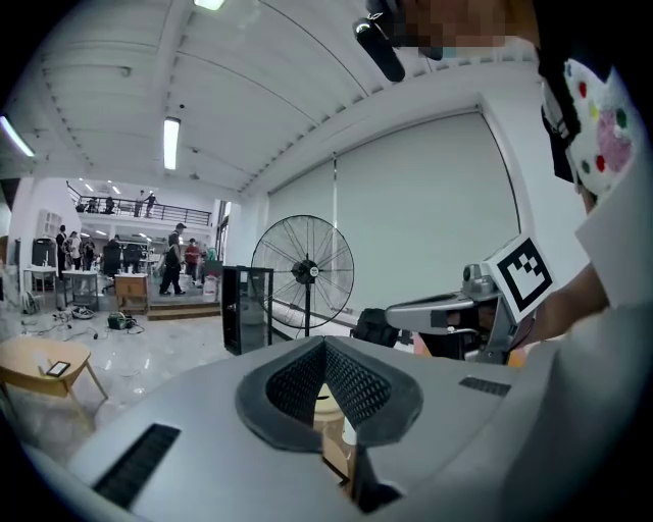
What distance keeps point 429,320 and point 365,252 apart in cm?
147.7

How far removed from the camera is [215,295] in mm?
3100

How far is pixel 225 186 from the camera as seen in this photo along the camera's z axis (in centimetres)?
316.9

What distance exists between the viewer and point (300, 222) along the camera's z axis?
103.0 centimetres

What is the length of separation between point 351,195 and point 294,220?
100.5 cm

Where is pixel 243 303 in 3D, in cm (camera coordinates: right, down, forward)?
(-85.5, 44.8, 148.2)

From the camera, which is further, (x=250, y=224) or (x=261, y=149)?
(x=250, y=224)

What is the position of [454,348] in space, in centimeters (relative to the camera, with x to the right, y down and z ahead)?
(15.2, 10.3, 13.4)

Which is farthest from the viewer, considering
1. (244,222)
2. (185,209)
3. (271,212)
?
(185,209)

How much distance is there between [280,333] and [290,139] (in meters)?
2.987

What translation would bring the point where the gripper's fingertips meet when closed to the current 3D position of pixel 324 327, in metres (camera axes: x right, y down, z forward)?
(-0.006, 0.743, 1.632)

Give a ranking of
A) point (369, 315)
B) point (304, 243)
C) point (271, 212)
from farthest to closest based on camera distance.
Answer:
point (271, 212) → point (369, 315) → point (304, 243)

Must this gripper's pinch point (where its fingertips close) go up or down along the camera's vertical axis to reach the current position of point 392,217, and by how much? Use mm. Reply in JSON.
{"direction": "up", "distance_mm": 471}

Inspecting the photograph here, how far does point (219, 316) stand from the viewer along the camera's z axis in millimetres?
2700

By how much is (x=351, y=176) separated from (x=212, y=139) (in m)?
2.195

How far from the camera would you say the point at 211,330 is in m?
2.044

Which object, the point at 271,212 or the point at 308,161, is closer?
the point at 308,161

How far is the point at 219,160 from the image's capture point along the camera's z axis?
2220mm

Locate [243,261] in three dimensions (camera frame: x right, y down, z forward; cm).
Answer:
(-185.8, 1.7, 328.4)

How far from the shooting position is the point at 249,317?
153.4cm

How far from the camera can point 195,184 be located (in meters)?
2.694

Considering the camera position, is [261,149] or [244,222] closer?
[261,149]

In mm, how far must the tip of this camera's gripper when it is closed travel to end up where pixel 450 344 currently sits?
150

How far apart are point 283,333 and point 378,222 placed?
2.024 metres

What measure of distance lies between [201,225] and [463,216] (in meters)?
7.063

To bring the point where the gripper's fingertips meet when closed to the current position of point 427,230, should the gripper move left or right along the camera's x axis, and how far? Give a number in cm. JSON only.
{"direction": "right", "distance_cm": 87.8}

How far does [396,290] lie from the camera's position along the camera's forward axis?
1.345m
